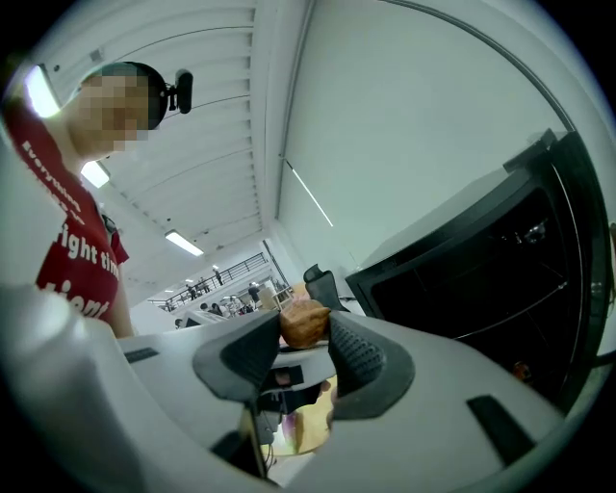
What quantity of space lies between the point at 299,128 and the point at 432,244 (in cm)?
163.5

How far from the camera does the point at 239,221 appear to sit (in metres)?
3.165

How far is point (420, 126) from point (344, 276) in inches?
67.37

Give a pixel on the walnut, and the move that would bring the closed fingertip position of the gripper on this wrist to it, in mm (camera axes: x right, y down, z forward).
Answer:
[304, 324], offset (6, 7, -8)

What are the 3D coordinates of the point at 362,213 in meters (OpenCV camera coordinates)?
(0.464, -0.242, 1.140)

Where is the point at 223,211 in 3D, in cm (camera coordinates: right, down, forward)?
(-160.8, -60.8, 256.8)

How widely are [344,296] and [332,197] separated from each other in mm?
1482

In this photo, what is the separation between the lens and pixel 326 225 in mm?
1701

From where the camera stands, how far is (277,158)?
1.852m

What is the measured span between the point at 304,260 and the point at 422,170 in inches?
103.10

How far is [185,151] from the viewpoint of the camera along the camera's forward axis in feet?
4.027

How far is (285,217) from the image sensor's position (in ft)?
9.447

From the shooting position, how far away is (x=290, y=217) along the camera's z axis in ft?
8.694

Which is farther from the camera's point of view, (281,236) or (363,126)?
(281,236)

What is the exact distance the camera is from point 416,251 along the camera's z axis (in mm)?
180

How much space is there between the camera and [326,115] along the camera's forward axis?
3.029 feet

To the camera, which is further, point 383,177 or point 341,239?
point 341,239

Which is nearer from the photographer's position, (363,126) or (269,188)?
(363,126)
